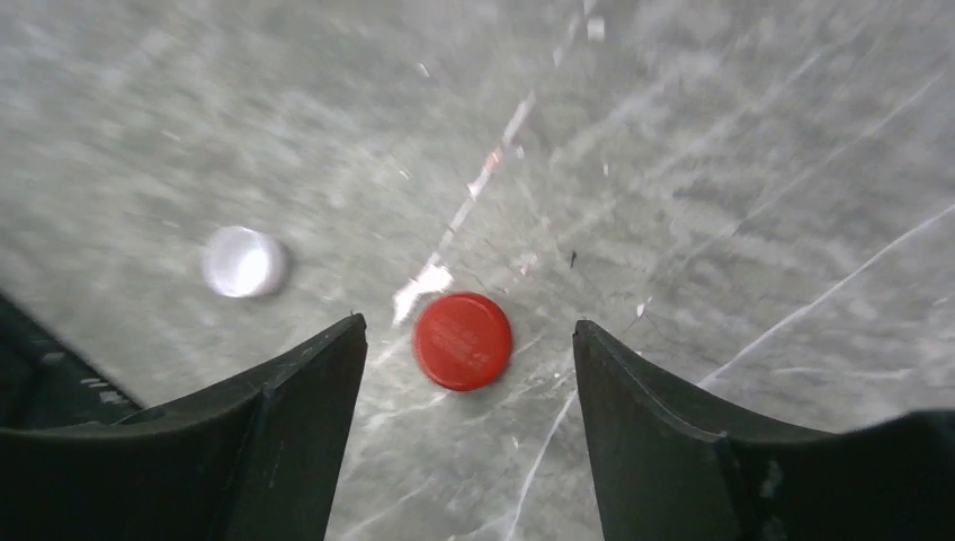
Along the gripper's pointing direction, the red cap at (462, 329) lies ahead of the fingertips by 3 cm.
